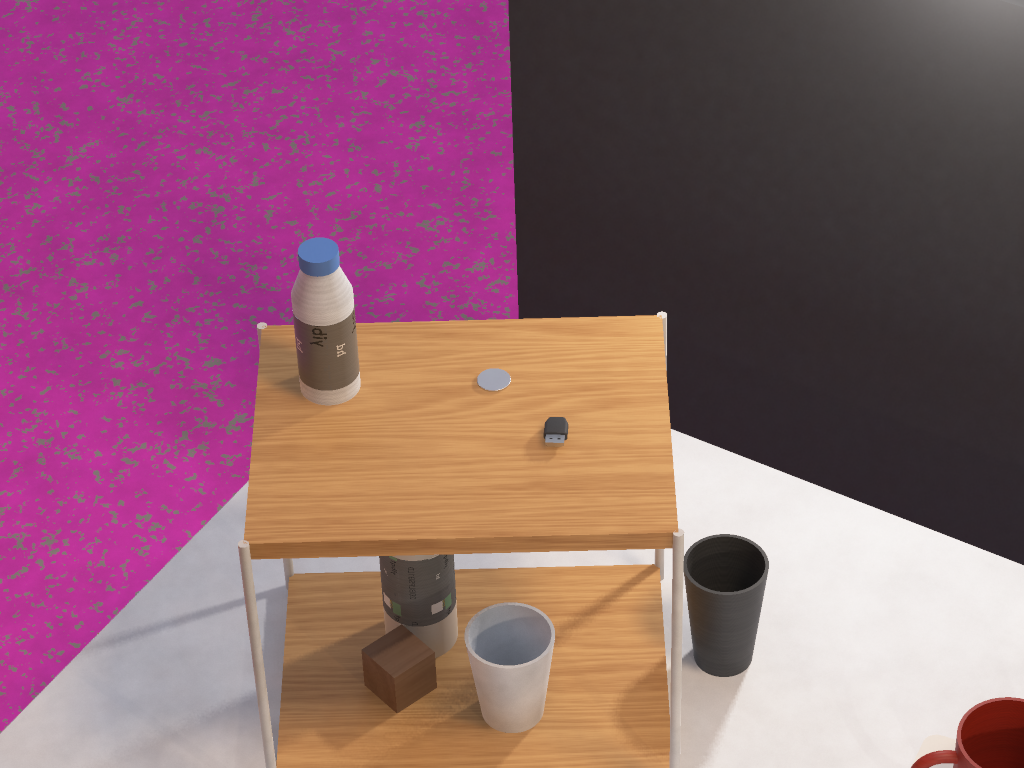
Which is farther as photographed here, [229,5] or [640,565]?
[229,5]

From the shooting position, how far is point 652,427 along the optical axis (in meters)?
2.154

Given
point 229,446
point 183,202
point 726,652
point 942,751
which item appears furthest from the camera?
point 183,202

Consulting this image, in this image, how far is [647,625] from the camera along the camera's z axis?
238.0cm

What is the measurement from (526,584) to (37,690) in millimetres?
1029

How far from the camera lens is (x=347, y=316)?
7.010 feet

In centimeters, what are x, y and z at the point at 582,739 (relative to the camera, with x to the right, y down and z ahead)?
(5.6, 28.3, 228.9)

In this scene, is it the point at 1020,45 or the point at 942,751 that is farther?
the point at 1020,45

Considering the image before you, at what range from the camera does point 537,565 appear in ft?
8.068

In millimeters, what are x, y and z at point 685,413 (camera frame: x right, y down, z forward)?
(175, 30, 2899)

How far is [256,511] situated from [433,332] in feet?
0.766

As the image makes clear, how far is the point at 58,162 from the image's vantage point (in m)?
4.018

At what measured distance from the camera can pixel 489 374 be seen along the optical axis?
2201 millimetres

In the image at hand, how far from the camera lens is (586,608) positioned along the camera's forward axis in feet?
7.864

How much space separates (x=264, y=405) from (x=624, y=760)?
0.404 meters

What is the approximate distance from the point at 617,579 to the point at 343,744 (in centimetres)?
28.6

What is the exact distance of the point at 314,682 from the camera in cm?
234.2
